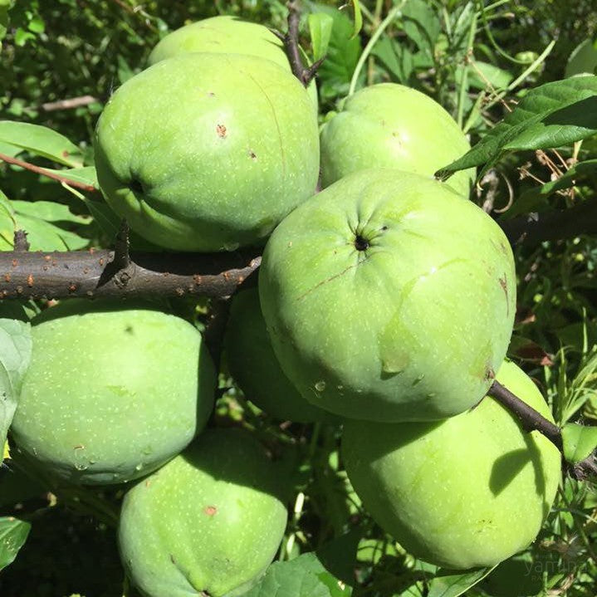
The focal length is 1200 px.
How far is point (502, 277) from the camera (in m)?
0.305
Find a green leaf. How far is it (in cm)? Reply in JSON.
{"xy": [48, 212], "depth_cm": 40.5}
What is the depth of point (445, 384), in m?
0.300
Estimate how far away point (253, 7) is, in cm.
48.4
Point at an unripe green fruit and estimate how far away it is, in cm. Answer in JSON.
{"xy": [389, 299], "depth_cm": 29.1}
